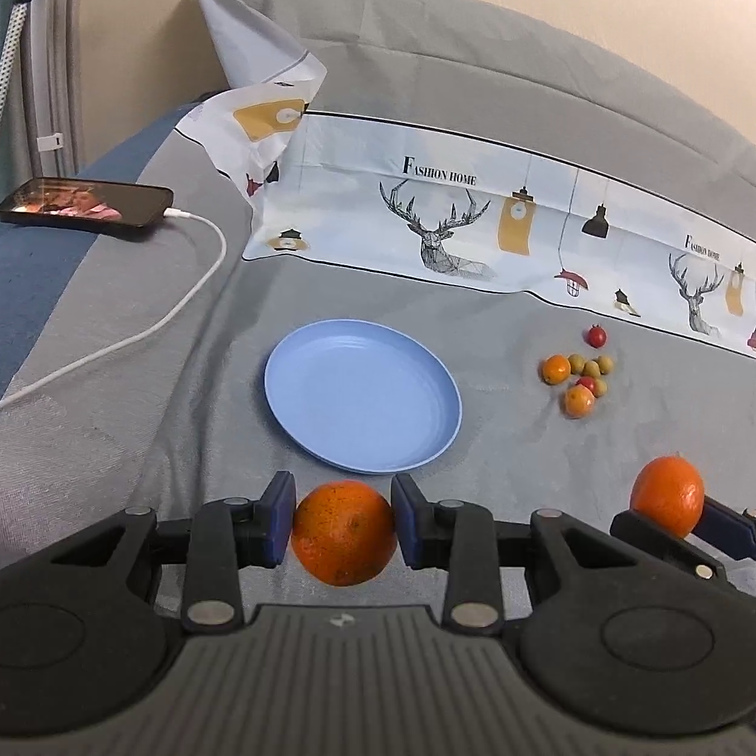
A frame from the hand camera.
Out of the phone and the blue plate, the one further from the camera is the blue plate.
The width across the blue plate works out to 19.7 cm.
